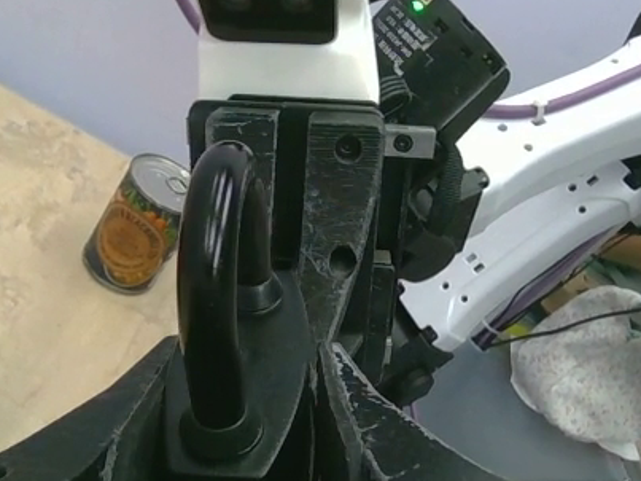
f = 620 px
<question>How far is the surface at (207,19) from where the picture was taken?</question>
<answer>Roughly 0.193m.</answer>
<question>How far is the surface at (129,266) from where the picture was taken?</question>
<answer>Roughly 0.534m.</answer>
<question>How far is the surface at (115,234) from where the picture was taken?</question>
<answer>Roughly 0.520m.</answer>
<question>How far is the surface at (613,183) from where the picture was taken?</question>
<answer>Roughly 0.464m.</answer>
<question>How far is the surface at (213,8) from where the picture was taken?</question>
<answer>Roughly 0.188m.</answer>
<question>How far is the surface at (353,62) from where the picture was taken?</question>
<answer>Roughly 0.200m.</answer>
